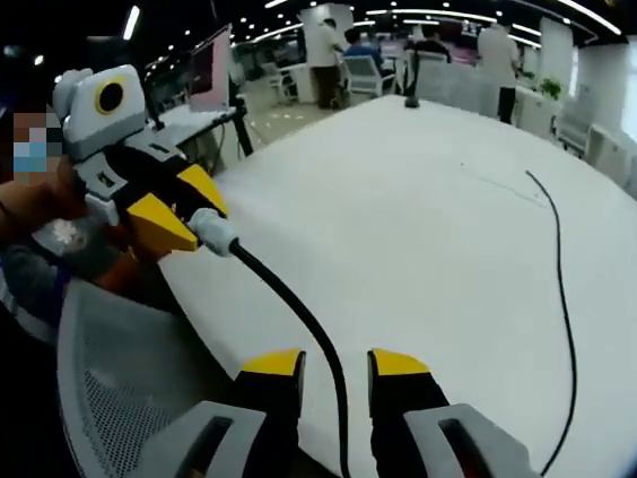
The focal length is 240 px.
**depth from camera for the spot at pixel (480, 383)
Tell me briefly.**
17.6 cm from the camera.

**quick q: the spot at pixel (389, 54) farther from cam than the gland near (212, 229)?**
Yes.

**Estimate the camera's range to the spot at pixel (365, 403). Tell me briefly.**
About 19.2 cm from the camera.

**What's the camera depth reading for the spot at pixel (279, 94)? Tell me briefly.**
Maybe 378.1 cm.

**How far away does the spot at pixel (322, 407) sit from the point where this was shot? Answer in a sentence.**
That's 19.6 cm.

**Find the depth of the spot at pixel (322, 397). Answer in a sentence.**
The camera is 20.3 cm from the spot at pixel (322, 397).

